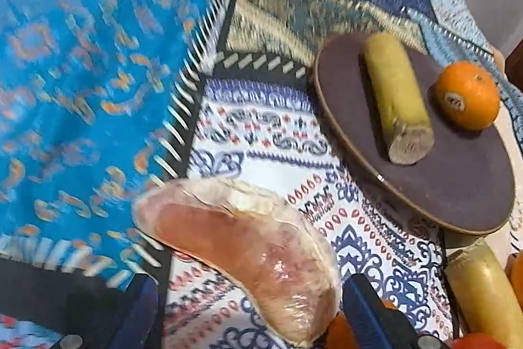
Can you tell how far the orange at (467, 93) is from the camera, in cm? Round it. 21 cm.
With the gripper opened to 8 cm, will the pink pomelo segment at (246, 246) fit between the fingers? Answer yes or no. Yes.
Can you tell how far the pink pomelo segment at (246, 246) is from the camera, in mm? 142 mm.
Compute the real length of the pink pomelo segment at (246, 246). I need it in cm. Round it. 10 cm.
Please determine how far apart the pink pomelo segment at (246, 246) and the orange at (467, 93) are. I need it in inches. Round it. 8 in.
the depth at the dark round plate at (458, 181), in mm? 204 mm.
